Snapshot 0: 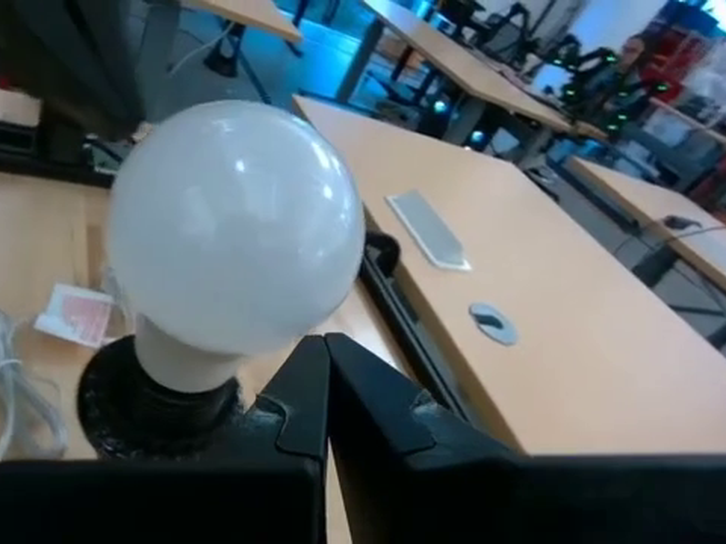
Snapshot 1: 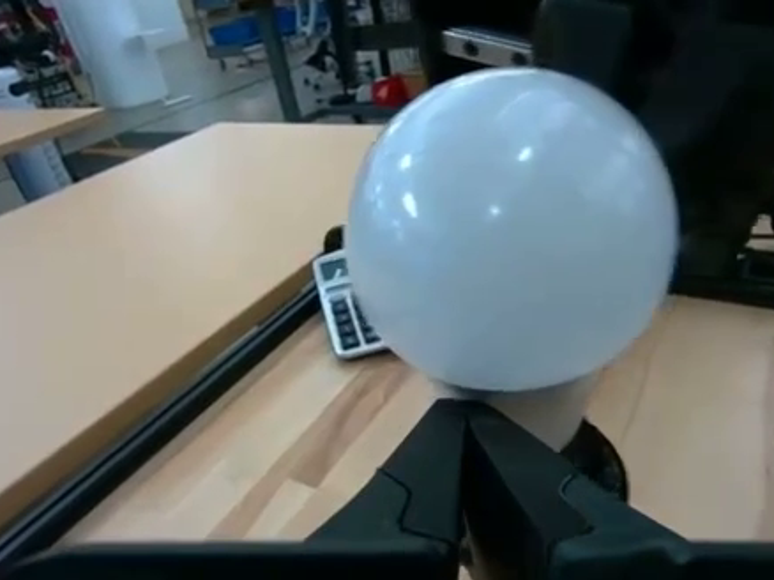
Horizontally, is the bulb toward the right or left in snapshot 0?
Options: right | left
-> left
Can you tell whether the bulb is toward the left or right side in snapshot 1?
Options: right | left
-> right
